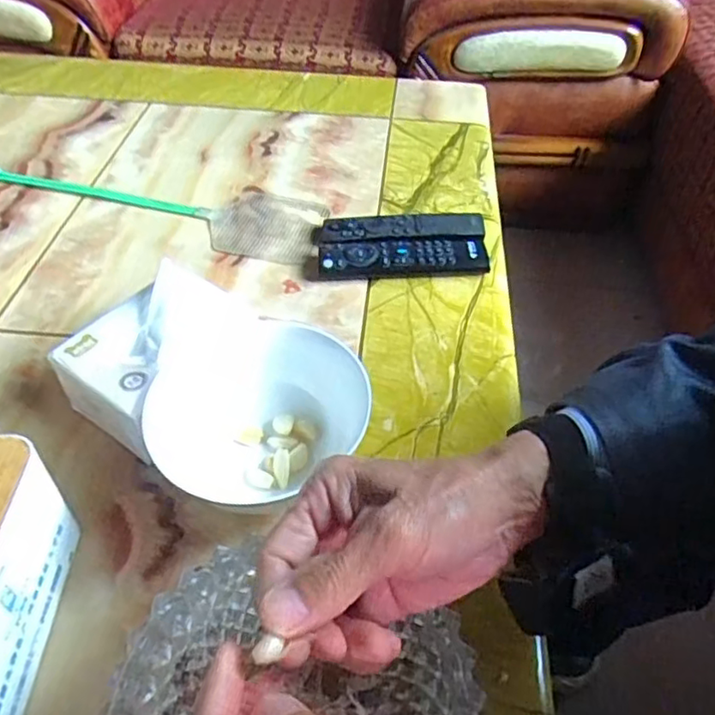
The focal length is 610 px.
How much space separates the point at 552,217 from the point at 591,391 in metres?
1.144

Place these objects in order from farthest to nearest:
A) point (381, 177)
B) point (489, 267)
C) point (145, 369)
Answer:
point (381, 177)
point (489, 267)
point (145, 369)

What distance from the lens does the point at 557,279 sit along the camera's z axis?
1.443 meters

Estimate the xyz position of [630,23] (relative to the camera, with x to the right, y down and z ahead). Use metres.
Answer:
(0.499, -0.610, 1.058)

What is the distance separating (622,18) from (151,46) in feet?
2.916

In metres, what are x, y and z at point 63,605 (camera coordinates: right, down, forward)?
(-0.174, 0.147, 0.381)

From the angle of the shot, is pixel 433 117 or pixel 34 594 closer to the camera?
pixel 34 594

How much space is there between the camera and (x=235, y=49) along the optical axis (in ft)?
3.811

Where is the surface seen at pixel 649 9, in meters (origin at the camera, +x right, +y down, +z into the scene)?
(0.538, -0.642, 1.063)

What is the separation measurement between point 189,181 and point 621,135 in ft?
3.089

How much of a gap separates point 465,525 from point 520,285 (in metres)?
1.280

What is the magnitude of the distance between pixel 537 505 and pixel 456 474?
0.047 meters

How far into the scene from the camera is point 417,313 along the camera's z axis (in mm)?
549

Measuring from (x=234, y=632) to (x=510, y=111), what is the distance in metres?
1.124

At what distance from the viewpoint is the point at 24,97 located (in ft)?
2.651

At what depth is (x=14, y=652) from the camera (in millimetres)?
336

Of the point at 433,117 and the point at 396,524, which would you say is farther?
the point at 433,117

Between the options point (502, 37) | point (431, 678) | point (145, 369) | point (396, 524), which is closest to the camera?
point (396, 524)

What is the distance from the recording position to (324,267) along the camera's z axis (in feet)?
1.876

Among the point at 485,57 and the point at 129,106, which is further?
the point at 485,57

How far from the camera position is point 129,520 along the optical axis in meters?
0.417

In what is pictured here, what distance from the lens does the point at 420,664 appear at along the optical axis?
0.346 meters

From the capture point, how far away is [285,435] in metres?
0.436
